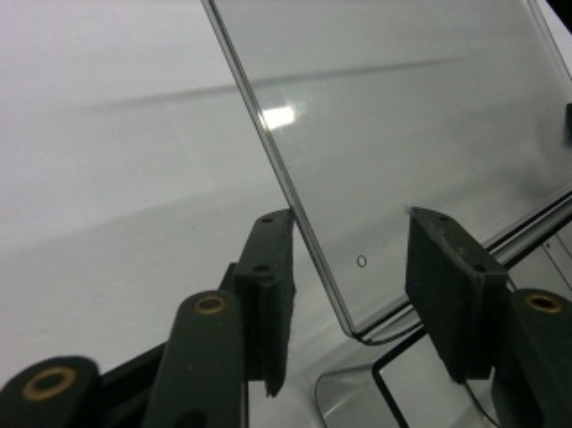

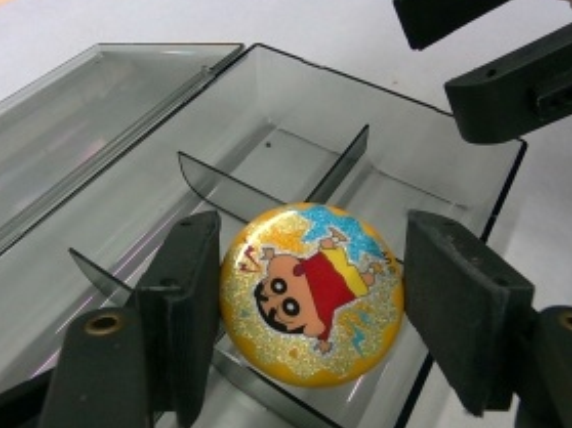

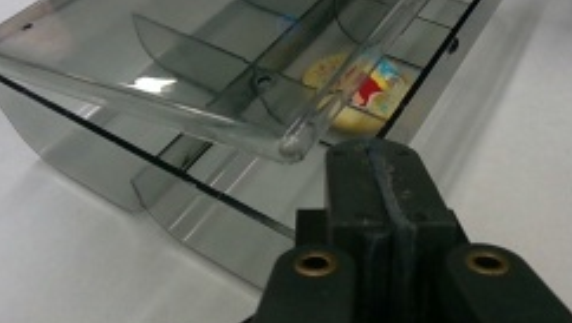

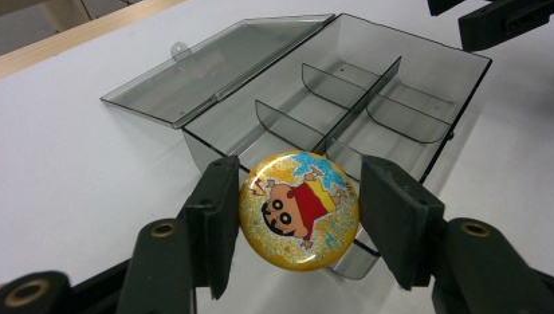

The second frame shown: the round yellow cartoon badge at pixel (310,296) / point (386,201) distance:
124 mm
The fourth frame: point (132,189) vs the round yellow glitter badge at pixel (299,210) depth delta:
104 mm
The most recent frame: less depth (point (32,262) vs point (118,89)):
point (32,262)
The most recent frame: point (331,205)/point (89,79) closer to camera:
point (331,205)
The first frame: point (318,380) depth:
121 mm
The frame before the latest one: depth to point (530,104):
204 mm
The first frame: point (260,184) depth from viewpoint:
154 mm
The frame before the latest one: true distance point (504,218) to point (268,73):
98 mm
